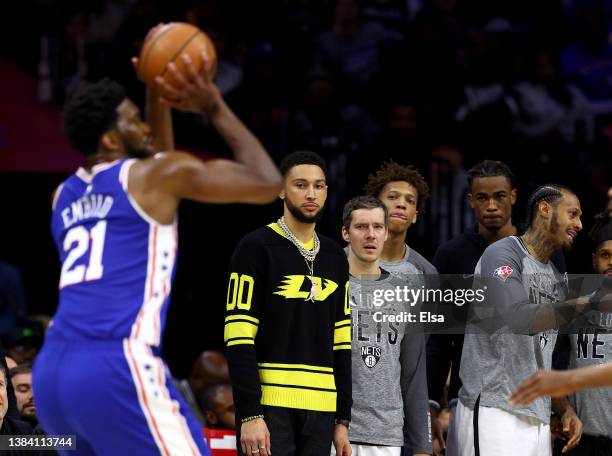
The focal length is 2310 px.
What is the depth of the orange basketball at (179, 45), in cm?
922.7
